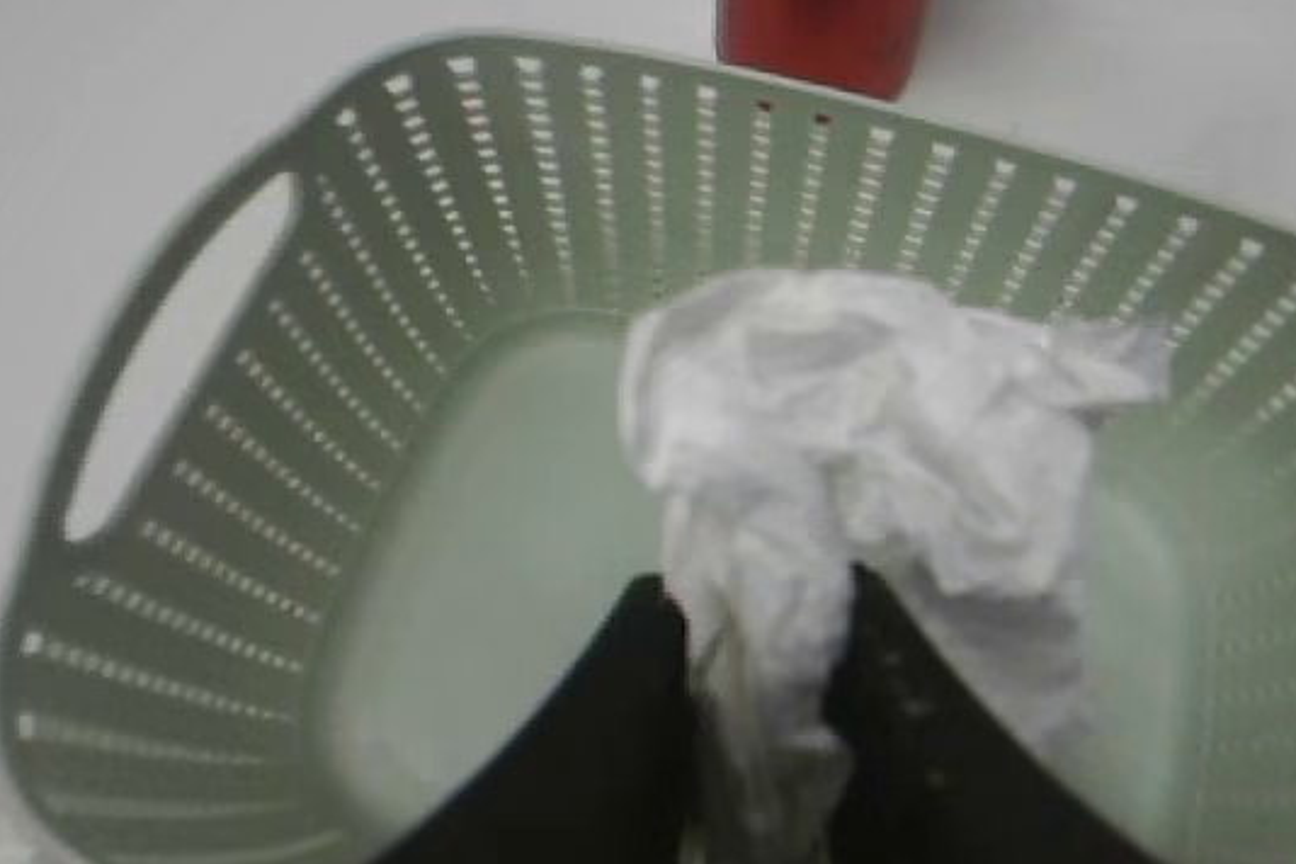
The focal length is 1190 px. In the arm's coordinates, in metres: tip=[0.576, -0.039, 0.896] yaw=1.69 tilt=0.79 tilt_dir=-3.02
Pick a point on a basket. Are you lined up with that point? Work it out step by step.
Basket: pixel (185, 326)
Spot straight below the gripper: (753, 660)
Error right in the picture ≈ -0.132 m
Error up in the picture ≈ 0.098 m
Picture right, in the arm's axes = (cos(yaw), sin(yaw)) = (cos(1.69), sin(1.69)) = (-0.119, 0.993)
Picture up, in the arm's axes = (-sin(yaw), cos(yaw)) = (-0.993, -0.119)
Move = error right × picture right + error up × picture up = -0.132 × (-0.119, 0.993) + 0.098 × (-0.993, -0.119) = (-0.082, -0.143) m
Target = tip + move = (0.576, -0.039) + (-0.082, -0.143) = (0.494, -0.182) m
Distance to move = √((-0.082)² + (-0.143)²) = 0.165 m
Lined up (within 0.02 m)? 0.165 ≥ 0.02, so no
